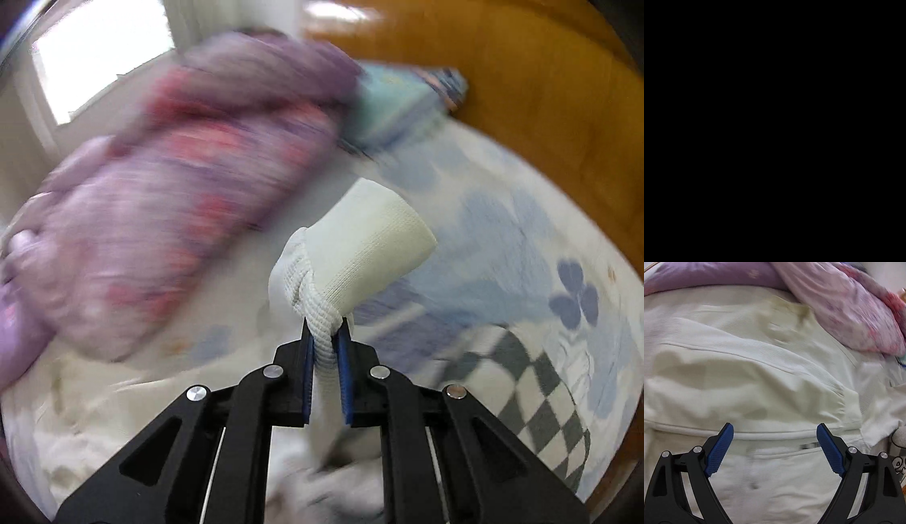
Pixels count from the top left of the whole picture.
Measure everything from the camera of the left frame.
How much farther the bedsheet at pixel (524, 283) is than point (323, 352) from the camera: 18.8 cm.
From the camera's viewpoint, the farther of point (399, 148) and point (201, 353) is point (399, 148).
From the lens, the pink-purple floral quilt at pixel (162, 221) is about 30.5 cm away.
